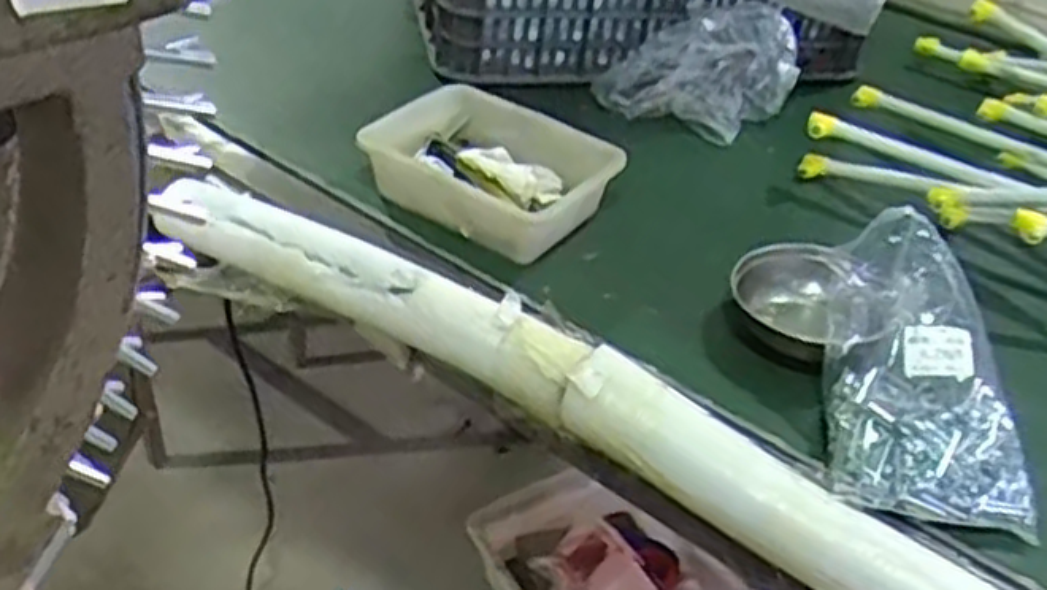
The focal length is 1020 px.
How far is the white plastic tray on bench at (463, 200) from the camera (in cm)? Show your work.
Edge pixels: (378, 118), (588, 219)
True size ≈ 24.7 cm
Size in pixels = √((588 − 378)² + (219 − 118)²) = 233 px
Distance from the camera = focal length × true size / size in pixels = 1020 × 24.7 / 233 = 108.1 cm
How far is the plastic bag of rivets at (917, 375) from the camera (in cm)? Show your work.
Edge pixels: (883, 209), (958, 526)
True size ≈ 27.6 cm
Size in pixels = √((958 − 883)² + (526 − 209)²) = 326 px
Distance from the camera = focal length × true size / size in pixels = 1020 × 27.6 / 326 = 86.4 cm
